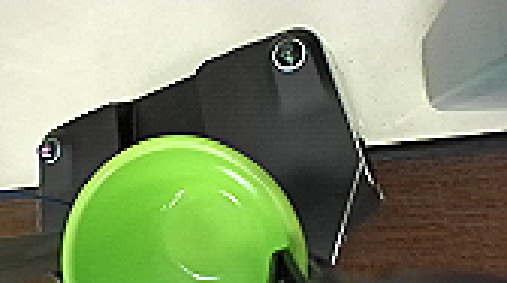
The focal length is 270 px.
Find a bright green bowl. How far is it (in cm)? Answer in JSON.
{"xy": [182, 218], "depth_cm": 17.3}
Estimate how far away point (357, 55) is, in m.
0.661
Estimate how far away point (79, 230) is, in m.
0.149
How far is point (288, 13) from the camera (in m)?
0.737
